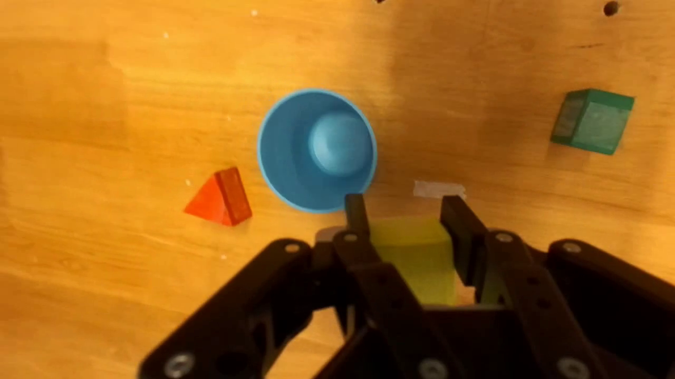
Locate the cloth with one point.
I don't see any cloth in this image.
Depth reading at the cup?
approx. 0.321 meters
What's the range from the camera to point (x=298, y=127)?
approx. 0.275 meters
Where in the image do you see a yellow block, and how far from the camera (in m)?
(x=418, y=262), 0.145 meters
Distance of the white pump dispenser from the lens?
The camera can't see the white pump dispenser from here.
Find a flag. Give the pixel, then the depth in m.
I can't answer that: there isn't a flag in the photo.
